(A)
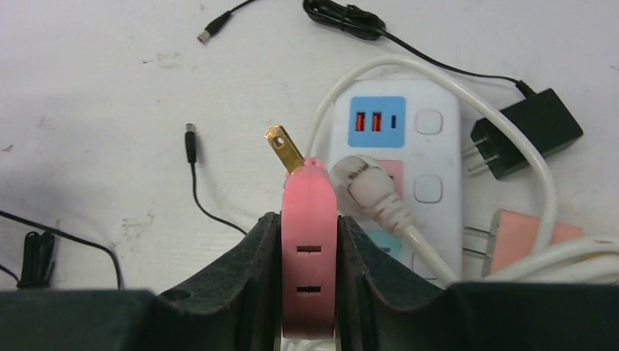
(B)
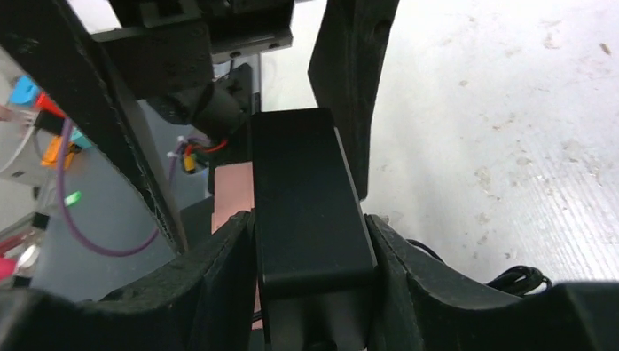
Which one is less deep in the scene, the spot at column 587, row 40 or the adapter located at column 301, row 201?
the adapter located at column 301, row 201
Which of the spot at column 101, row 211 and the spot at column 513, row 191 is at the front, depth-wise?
the spot at column 513, row 191
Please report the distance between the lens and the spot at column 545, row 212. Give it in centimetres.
27.6 cm
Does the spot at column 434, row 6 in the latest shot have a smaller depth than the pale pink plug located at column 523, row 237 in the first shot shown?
no
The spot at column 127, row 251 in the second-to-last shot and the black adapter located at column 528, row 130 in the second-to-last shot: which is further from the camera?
the spot at column 127, row 251 in the second-to-last shot
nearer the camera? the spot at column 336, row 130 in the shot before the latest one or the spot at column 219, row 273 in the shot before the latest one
the spot at column 219, row 273 in the shot before the latest one
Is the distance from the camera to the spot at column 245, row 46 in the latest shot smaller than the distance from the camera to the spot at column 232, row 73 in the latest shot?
yes
